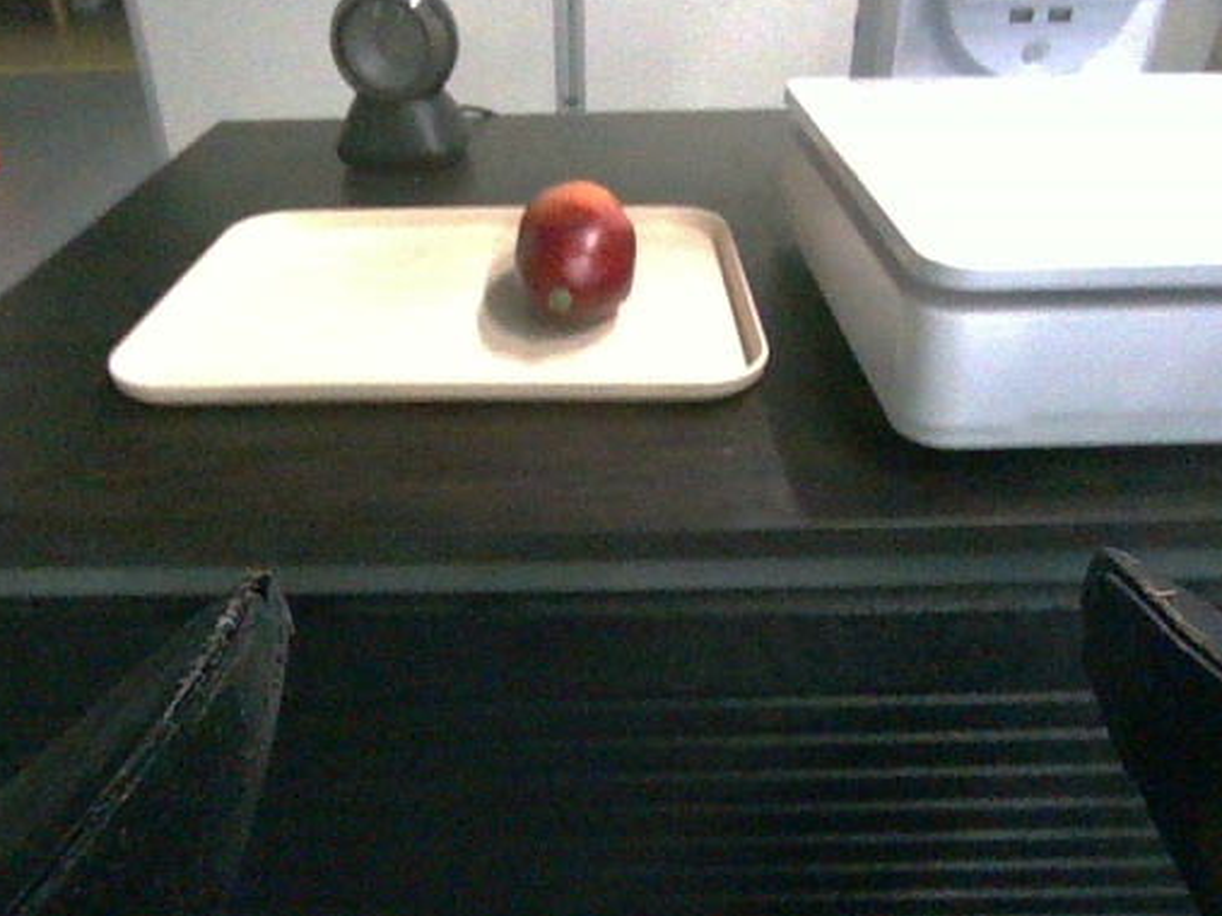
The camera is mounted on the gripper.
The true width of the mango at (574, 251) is 2 inches.
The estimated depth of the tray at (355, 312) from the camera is 20 inches.
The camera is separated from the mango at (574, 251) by 18 inches.
